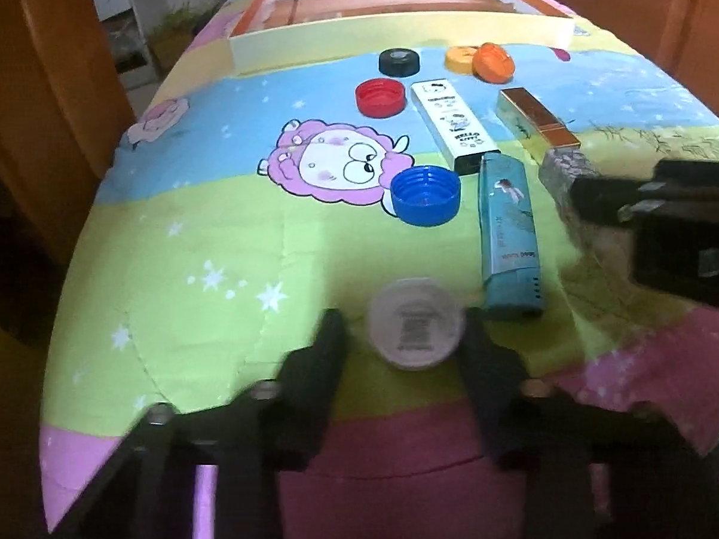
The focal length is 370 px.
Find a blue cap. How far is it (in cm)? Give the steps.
Location: (426, 193)
Edges: (391, 196), (460, 196)
Size in pixels = 460 - 391 = 69 px
True size ≈ 2.9 cm
Distance from the camera = focal length × true size / size in pixels = 370 × 2.9 / 69 = 15.6 cm
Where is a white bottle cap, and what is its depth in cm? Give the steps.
Location: (416, 322)
Edges: (379, 352), (450, 295)
Size in pixels = √((450 - 379)² + (352 - 295)²) = 91 px
True size ≈ 3.0 cm
Distance from the camera = focal length × true size / size in pixels = 370 × 3.0 / 91 = 12.2 cm
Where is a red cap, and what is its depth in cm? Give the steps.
Location: (379, 99)
Edges: (355, 98), (406, 98)
Size in pixels = 406 - 355 = 51 px
True size ≈ 3.1 cm
Distance from the camera = focal length × true size / size in pixels = 370 × 3.1 / 51 = 22.5 cm
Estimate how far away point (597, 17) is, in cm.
58.5
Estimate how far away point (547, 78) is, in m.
0.26
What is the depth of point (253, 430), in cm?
6.3
